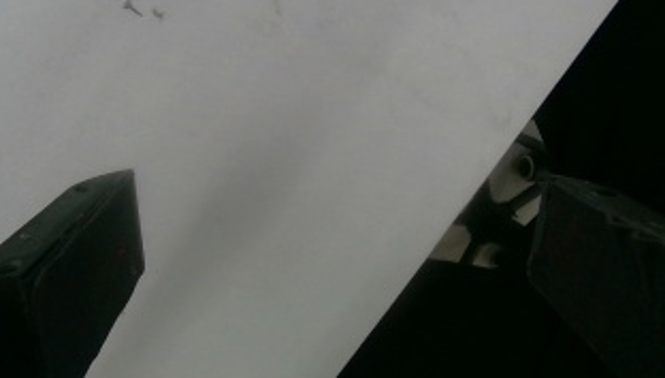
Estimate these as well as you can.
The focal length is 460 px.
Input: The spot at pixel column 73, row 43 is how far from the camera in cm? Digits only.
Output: 17.7
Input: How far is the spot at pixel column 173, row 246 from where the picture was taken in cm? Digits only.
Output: 20.8
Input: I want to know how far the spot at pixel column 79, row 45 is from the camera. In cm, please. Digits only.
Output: 17.8
